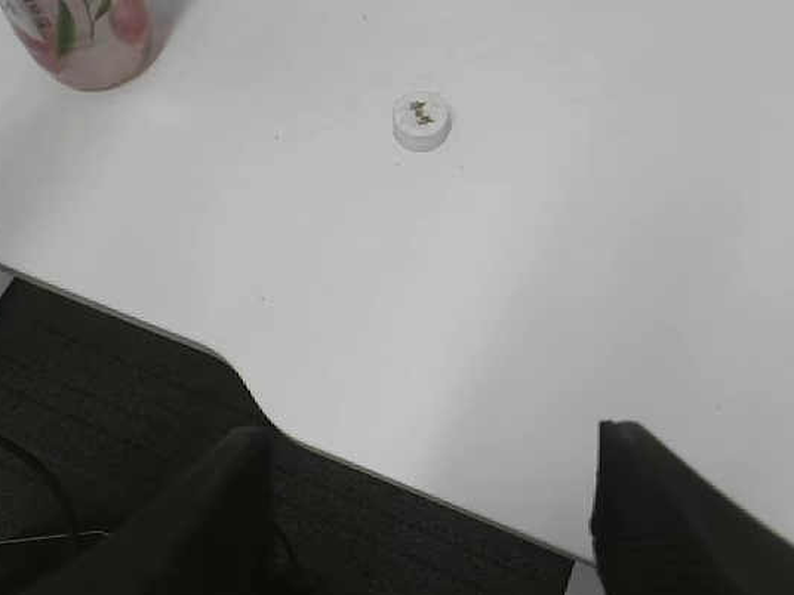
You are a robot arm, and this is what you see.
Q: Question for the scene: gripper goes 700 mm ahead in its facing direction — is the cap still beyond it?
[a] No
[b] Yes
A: [a]
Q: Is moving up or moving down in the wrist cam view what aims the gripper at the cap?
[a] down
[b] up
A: [b]
